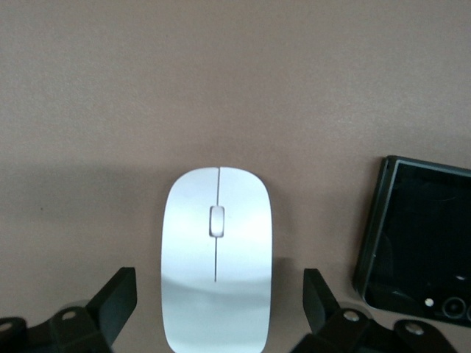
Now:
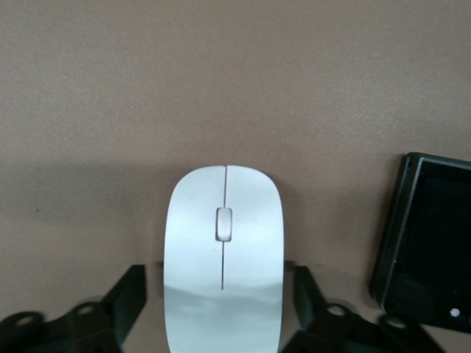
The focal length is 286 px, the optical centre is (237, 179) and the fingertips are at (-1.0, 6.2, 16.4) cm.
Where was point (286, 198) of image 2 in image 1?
[275, 197]
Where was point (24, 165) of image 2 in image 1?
[30, 166]
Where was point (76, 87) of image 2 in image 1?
[80, 93]
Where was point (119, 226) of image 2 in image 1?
[119, 223]
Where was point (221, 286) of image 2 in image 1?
[214, 279]
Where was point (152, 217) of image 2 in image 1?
[150, 215]
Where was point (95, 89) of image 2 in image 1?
[97, 95]
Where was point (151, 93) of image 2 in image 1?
[150, 99]
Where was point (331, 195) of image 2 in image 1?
[317, 195]
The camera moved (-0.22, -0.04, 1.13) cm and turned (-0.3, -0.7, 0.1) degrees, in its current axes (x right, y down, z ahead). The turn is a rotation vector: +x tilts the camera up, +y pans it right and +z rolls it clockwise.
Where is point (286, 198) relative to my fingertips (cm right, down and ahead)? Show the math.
Match in image 1: (275, 197)
Lens distortion: small
Corrected for the turn = (275, 197) rotated by (0.3, 0.7, -0.1) degrees = (279, 195)
Parallax in x = 279 - 286 = -7 px, too small to triangulate
Depth ≈ 14.9 cm
Right of the camera = (x - centre x) * depth / focal length = (286 - 237) * 14.9 / 286 = 2.6 cm
Down from the camera = (y - centre y) * depth / focal length = (198 - 179) * 14.9 / 286 = 1.0 cm
Offset = (right, down, depth) - fingertips = (2.6, 1.0, 14.9) - (-1.0, 6.2, 16.4) = (3.6, -5.2, -1.5) cm
If I closed now, would that point be between the fingertips? no
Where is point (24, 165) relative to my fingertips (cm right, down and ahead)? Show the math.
Match in image 1: (30, 166)
Lens distortion: small
Corrected for the turn = (30, 166) rotated by (0.3, 0.7, -0.1) degrees = (35, 165)
Parallax in x = 35 - 24 = 11 px
Pixels from centre = 35 - 237 = -202 px
Depth = (focal length * move right - pixels from centre * move ahead) / parallax = (286 * (-0.22) - (-202) * 1.13) / 11 = (-62.92 - (-228.26)) / 11 = 165.34 / 11 = 15.0 cm
Right of the camera = (x - centre x) * depth / focal length = (24 - 237) * 15.0 / 286 = -11.2 cm
Down from the camera = (y - centre y) * depth / focal length = (165 - 179) * 15.0 / 286 = -0.7 cm
Offset = (right, down, depth) - fingertips = (-11.2, -0.7, 15.0) - (-1.0, 6.2, 16.4) = (-10.2, -6.9, -1.4) cm
If I closed now, would that point be between the fingertips? no
